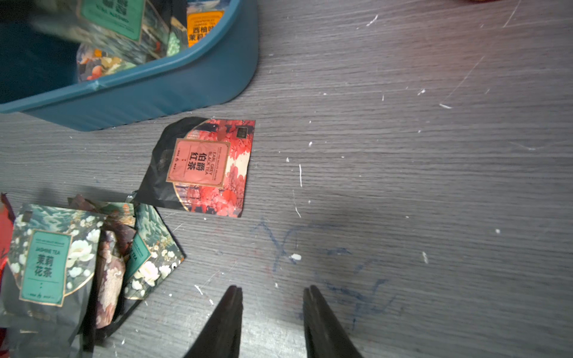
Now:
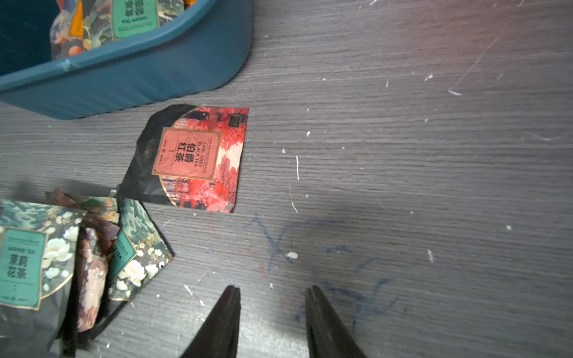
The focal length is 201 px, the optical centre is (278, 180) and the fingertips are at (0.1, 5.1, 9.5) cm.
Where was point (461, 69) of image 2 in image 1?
[451, 84]
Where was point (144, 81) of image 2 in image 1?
[161, 97]
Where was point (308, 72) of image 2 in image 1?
[310, 88]
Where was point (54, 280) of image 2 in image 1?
[76, 279]
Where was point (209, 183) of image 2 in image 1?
[218, 190]
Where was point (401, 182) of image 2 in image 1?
[397, 188]
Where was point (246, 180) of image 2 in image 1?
[253, 186]
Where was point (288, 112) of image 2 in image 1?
[292, 124]
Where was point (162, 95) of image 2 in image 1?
[176, 109]
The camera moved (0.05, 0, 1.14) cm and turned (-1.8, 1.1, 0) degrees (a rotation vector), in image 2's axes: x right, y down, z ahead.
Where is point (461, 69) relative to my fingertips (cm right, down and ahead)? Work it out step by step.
In image 1: (451, 84)
Lens distortion: small
Corrected for the turn = (451, 84) rotated by (1.8, -1.1, 0) degrees = (447, 78)
Shift in x = 447 − 461 = -14 px
Pixels from centre = 447 − 278 = 169 px
Depth = (focal length × move right − pixels from centre × move ahead) / shift = (201 × 0.05 − 169 × 1.14) / (-14) = (10.05 − 192.66) / (-14) = -182.61 / (-14) = 13.0 cm
Right of the camera ≈ 11.9 cm
Down from the camera ≈ -6.7 cm
From the fingertips = (right, down, depth) − fingertips = (11.9, -6.7, 13.0) − (0.1, 5.1, 9.5) = (11.8, -11.8, 3.5) cm
Would closing now pinch that exact spot? no
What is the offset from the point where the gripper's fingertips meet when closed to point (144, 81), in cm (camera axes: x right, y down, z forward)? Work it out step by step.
In image 1: (161, 97)
Lens distortion: small
Corrected for the turn = (161, 97) rotated by (1.8, -1.1, 0) degrees = (154, 88)
Shift in x = 154 − 144 = 10 px
Pixels from centre = 154 − 278 = -124 px
Depth = (focal length × move right − pixels from centre × move ahead) / shift = (201 × 0.05 − (-124) × 1.14) / 10 = (10.05 − (-141.36)) / 10 = 151.41 / 10 = 15.1 cm
Right of the camera ≈ -10.0 cm
Down from the camera ≈ -6.9 cm
From the fingertips = (right, down, depth) − fingertips = (-10.0, -6.9, 15.1) − (0.1, 5.1, 9.5) = (-10.1, -12.0, 5.6) cm
Would closing now pinch that exact spot? no
